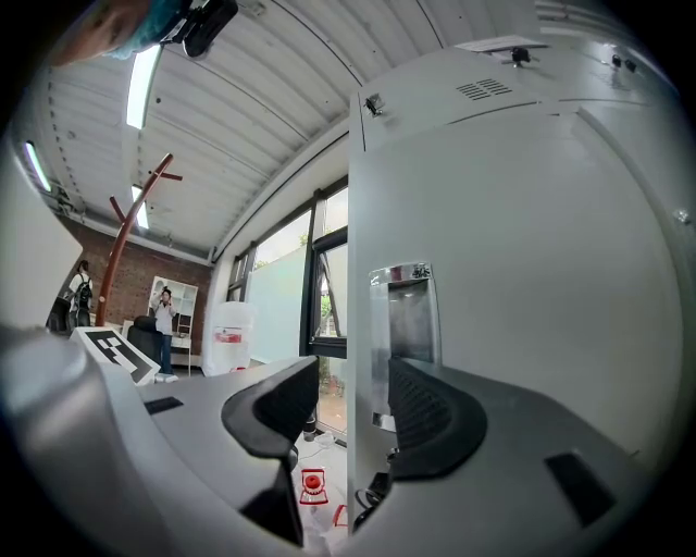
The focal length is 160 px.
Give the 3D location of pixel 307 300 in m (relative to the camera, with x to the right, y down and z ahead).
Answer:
(-0.328, 0.182, 1.239)

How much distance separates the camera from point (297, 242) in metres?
1.773

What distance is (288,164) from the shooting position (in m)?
1.442

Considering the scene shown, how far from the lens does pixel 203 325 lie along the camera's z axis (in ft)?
9.864

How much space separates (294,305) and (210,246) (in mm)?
3432

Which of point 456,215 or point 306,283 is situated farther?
point 306,283

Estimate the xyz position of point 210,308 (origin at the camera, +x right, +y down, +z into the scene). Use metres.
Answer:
(-2.880, 0.645, 2.775)

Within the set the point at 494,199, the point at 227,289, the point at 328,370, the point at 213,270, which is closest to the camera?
the point at 494,199

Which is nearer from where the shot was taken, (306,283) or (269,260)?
(306,283)

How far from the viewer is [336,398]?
109.0cm

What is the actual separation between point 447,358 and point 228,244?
3.732 meters

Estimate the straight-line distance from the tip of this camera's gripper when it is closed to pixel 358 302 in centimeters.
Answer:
5.9

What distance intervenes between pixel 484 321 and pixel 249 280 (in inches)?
113.58

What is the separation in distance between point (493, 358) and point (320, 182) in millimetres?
1828

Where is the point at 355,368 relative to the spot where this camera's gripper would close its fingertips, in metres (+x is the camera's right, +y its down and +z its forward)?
(0.012, 0.031, 0.033)

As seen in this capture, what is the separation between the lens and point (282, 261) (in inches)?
72.59

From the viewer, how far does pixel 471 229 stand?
0.352ft

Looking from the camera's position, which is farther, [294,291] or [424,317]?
[294,291]

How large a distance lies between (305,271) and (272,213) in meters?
1.206

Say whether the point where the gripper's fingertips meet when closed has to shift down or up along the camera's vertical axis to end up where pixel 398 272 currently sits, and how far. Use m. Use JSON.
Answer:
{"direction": "up", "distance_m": 0.057}

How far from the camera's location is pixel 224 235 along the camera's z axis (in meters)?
2.858

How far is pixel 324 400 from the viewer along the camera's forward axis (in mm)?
1136

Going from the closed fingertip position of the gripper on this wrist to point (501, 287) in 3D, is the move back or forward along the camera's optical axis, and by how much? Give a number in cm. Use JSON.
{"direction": "back", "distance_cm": 2.0}

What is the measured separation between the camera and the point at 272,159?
59.48 inches

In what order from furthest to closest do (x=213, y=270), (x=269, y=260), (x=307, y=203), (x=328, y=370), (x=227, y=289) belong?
(x=213, y=270)
(x=227, y=289)
(x=269, y=260)
(x=307, y=203)
(x=328, y=370)

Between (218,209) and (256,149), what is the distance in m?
1.386

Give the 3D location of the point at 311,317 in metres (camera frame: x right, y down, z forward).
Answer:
(-0.292, 0.306, 1.221)
